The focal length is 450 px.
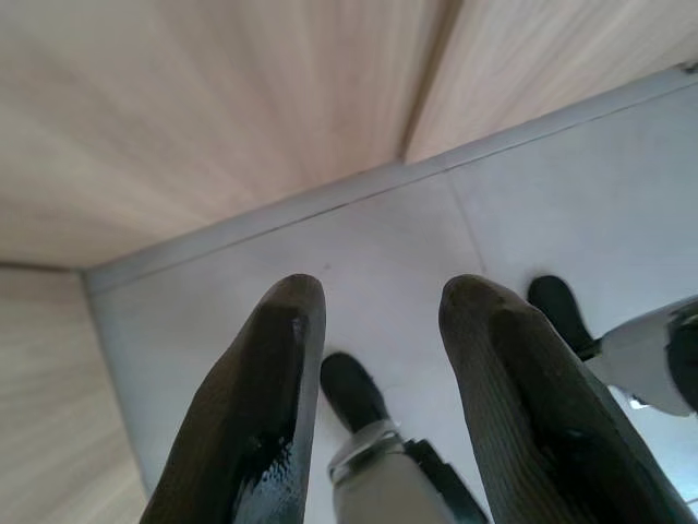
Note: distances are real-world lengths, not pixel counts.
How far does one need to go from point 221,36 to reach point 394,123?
25.7cm

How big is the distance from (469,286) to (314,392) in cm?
3.9

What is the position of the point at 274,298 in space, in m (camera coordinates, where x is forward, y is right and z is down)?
(0.082, -0.015, 0.007)

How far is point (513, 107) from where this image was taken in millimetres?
528

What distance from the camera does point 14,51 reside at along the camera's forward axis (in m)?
0.196

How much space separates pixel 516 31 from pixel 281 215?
1.375ft

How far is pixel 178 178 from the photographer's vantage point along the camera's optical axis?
1.342 feet

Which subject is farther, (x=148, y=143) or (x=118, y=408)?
(x=118, y=408)

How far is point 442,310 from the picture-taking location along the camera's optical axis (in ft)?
0.340

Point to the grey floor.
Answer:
(360, 262)

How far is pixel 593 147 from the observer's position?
2.160 feet

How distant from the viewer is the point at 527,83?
45.3 centimetres

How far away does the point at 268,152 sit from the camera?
42.1 cm

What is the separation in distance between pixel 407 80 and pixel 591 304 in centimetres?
46.6

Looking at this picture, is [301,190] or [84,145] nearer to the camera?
[84,145]

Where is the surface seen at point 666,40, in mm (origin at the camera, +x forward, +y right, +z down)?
(489, 349, -241)

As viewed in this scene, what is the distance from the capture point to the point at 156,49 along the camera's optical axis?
0.733 ft

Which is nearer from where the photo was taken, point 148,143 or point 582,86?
point 148,143
